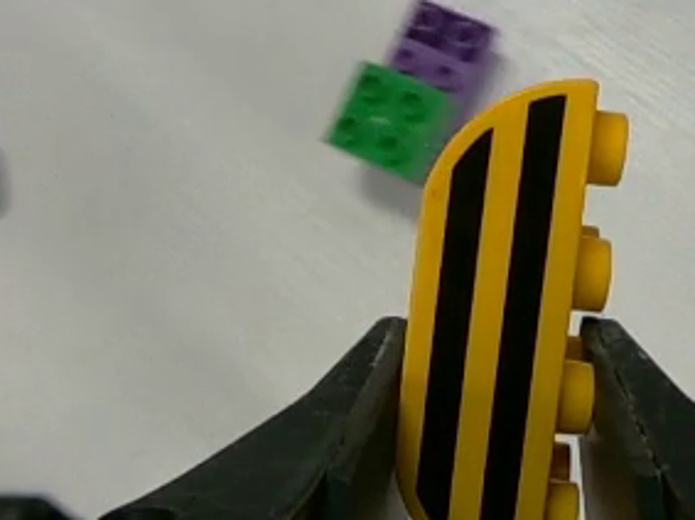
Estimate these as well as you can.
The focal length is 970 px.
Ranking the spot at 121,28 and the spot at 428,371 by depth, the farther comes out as the spot at 121,28.
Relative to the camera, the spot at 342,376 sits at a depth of 0.120 meters.
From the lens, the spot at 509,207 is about 0.113 meters away.
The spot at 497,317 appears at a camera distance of 0.114 meters.
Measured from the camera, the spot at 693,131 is 0.323 meters away.
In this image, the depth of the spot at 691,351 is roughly 0.316 meters.
